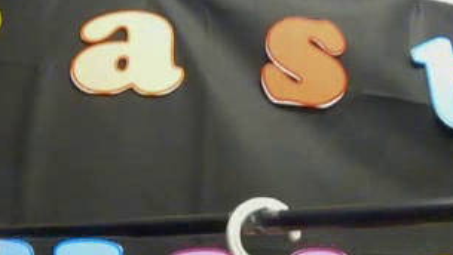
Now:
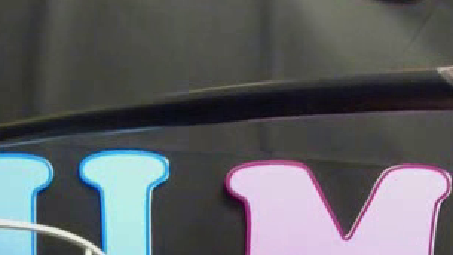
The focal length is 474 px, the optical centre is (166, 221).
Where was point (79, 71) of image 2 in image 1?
[54, 176]
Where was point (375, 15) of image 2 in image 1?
[291, 125]
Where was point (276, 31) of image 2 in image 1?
[208, 144]
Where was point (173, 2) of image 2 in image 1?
[129, 117]
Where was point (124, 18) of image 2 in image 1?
[90, 130]
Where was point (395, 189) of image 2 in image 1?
out of view
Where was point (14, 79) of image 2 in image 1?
[3, 179]
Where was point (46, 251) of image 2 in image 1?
out of view
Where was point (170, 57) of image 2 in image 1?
[124, 164]
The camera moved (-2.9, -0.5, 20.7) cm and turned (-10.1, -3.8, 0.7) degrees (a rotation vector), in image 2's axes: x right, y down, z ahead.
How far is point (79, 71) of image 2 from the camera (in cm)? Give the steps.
Same point in image 1: (54, 176)
Lens distortion: too large to triangulate
Estimated depth: about 67.1 cm
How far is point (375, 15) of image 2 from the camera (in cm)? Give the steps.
Same point in image 1: (291, 125)
Lens distortion: too large to triangulate
Estimated depth: about 64.7 cm
